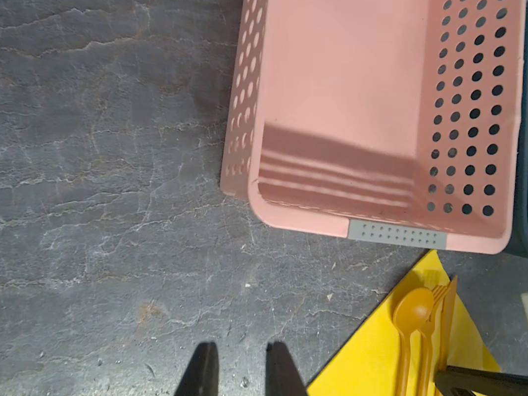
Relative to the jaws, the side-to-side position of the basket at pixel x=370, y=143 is 12 cm to the right.
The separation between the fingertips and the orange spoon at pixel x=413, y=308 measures 27 cm.
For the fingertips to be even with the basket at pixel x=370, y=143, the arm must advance 22 cm.
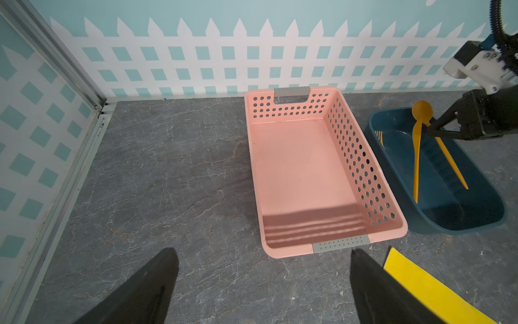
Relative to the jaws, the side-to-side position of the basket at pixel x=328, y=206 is 13 cm to the right.
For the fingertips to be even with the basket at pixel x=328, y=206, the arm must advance 21 cm.
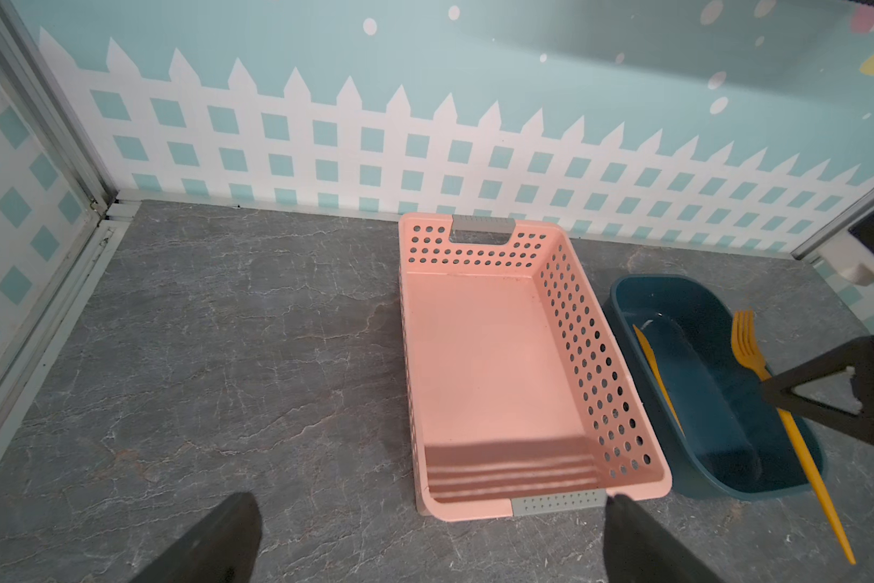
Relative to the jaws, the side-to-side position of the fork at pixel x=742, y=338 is 28 cm to the right.
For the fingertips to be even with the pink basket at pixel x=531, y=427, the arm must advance 23 cm.
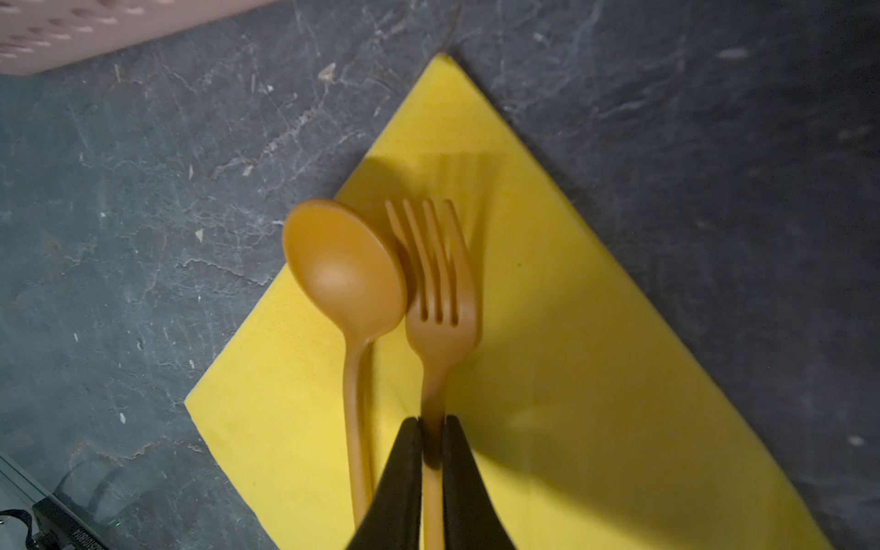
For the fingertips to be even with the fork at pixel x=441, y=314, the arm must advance 1 cm.
